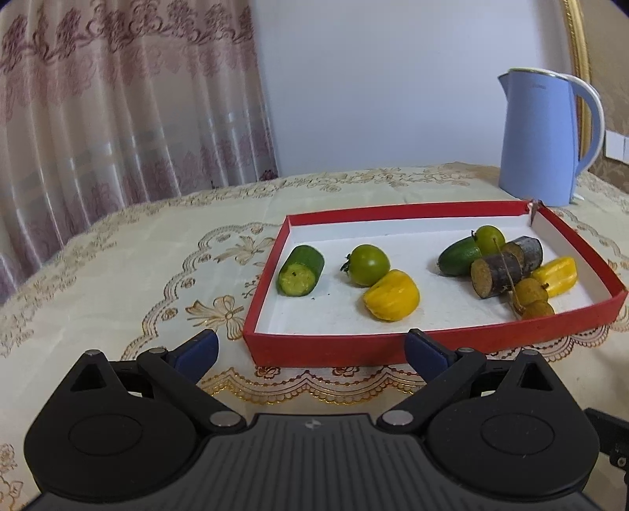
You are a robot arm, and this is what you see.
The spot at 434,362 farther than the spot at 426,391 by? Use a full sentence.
The range offset of the spot at 434,362 beyond the spot at 426,391 is 3.0 centimetres.

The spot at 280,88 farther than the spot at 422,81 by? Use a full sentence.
The range offset of the spot at 280,88 beyond the spot at 422,81 is 22.9 centimetres.

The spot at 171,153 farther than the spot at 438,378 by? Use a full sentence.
The range offset of the spot at 171,153 beyond the spot at 438,378 is 76.8 centimetres.

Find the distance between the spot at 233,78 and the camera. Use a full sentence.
Relative to the camera, the spot at 233,78 sits at a depth of 102.3 centimetres.

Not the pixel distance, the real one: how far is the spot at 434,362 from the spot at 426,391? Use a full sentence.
The direct distance between the spot at 434,362 and the spot at 426,391 works out to 3.4 centimetres.

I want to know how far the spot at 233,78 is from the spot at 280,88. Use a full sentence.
The vector from the spot at 233,78 to the spot at 280,88 has a length of 21.1 centimetres.

